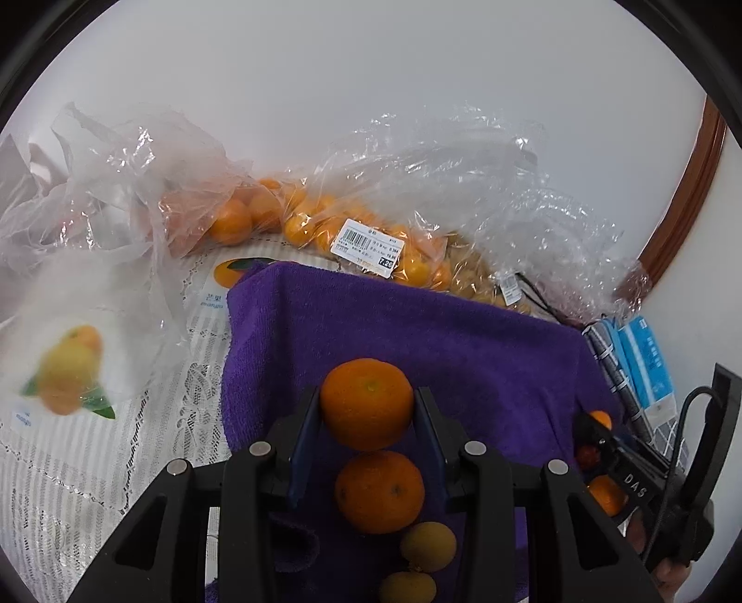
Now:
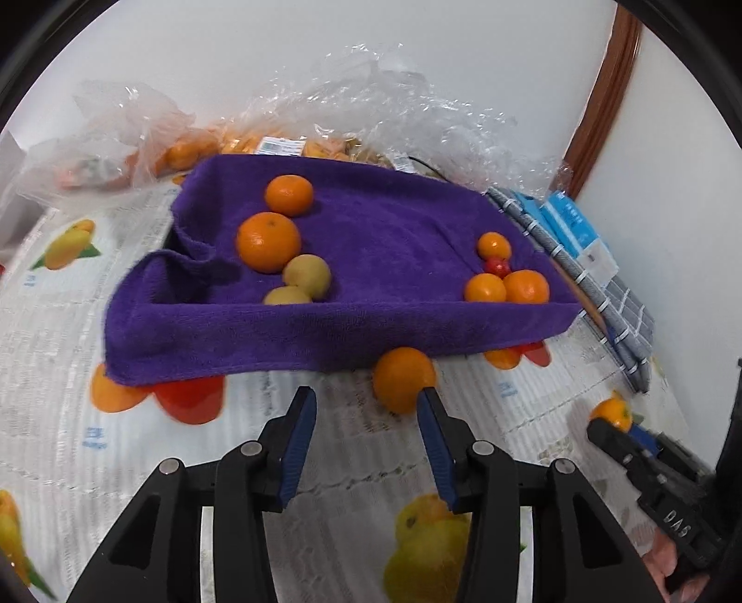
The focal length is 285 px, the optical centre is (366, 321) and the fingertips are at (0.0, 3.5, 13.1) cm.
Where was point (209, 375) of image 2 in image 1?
out of view
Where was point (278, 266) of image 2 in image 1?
[394, 529]
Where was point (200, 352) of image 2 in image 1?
out of view
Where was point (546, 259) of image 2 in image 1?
[627, 429]
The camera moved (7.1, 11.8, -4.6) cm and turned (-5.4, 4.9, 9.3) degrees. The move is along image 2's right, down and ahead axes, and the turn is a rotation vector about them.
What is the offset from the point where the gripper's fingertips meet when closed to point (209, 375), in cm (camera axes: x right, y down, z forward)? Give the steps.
In image 1: out of view, so can't triangulate
Depth ≈ 12.3 cm
Right of the camera ≈ -7.7 cm
Down from the camera ≈ 2.6 cm
From the fingertips = (right, down, depth) − fingertips = (-7.7, 2.6, 12.3) − (0.0, 3.5, 13.1) = (-7.7, -0.9, -0.8) cm
Between the fingers? no
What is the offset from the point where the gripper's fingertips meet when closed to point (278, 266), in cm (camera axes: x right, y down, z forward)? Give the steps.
In image 1: (394, 529)
Lens distortion: too large to triangulate
Depth ≈ 16.6 cm
Right of the camera ≈ -5.4 cm
Down from the camera ≈ -3.4 cm
From the fingertips = (right, down, depth) − fingertips = (-5.4, -3.4, 16.6) − (0.0, 3.5, 13.1) = (-5.4, -6.9, 3.5) cm
Between the fingers? no
